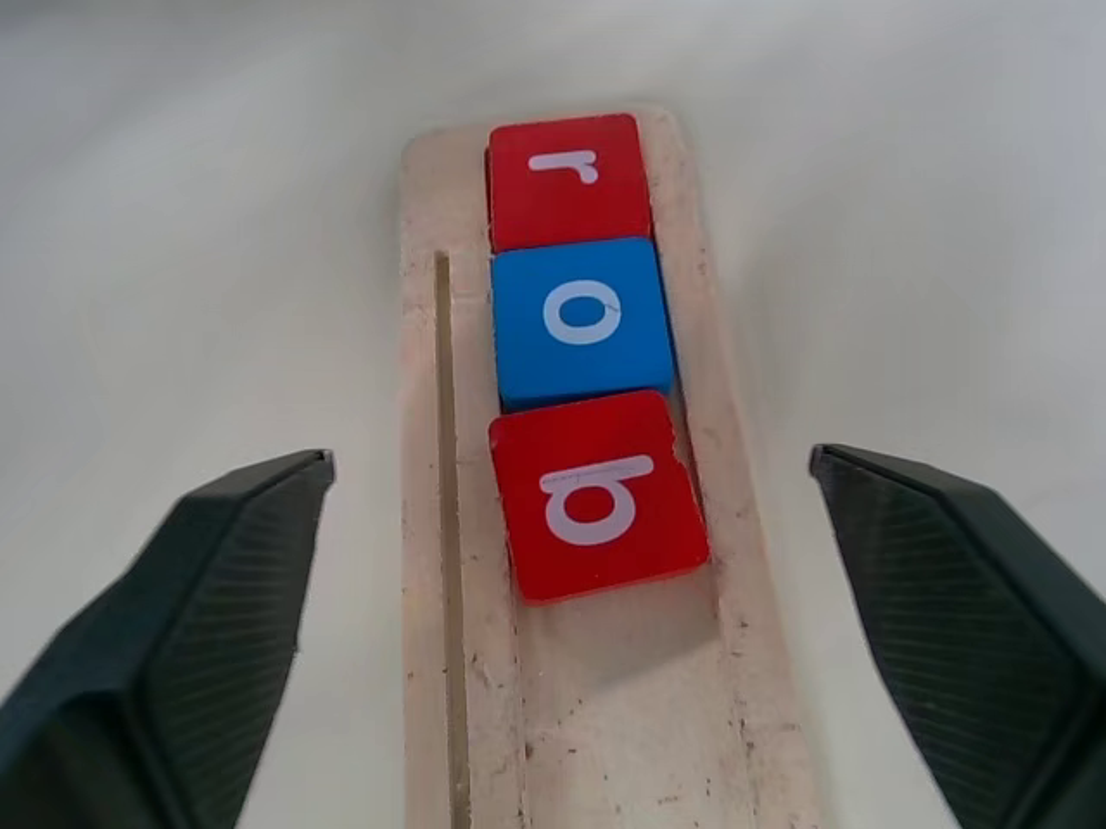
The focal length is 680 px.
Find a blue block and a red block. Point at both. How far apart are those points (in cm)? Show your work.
Blue block: at (578, 310), depth ≈ 12.9 cm
Red block: at (600, 510), depth ≈ 11.1 cm
Difference across the image ≈ 3.5 cm
Depth difference = 12.9 − 11.1 = 1.8 cm
Distance = √(difference across the image² + depth difference²) = √(3.5² + 1.8²) = 3.9 cm
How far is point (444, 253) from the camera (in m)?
0.144
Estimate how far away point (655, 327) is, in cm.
12.5
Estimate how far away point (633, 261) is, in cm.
13.2
